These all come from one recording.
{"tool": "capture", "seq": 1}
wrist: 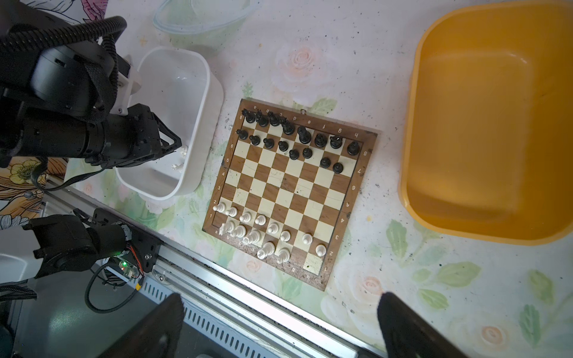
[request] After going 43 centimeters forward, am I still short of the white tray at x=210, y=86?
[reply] No
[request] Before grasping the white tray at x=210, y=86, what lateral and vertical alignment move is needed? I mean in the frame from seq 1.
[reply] 11.2 centimeters left; 8.0 centimeters up
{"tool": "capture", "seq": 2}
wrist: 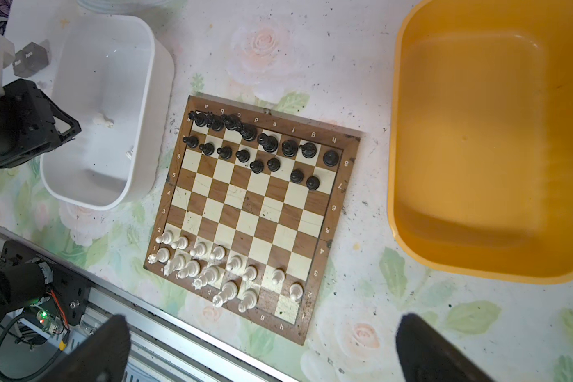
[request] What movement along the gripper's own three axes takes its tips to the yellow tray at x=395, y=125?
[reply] 13.0 centimeters right; 0.7 centimeters up; 19.1 centimeters forward
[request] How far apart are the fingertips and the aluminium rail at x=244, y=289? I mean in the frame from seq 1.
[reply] 30.8 centimeters
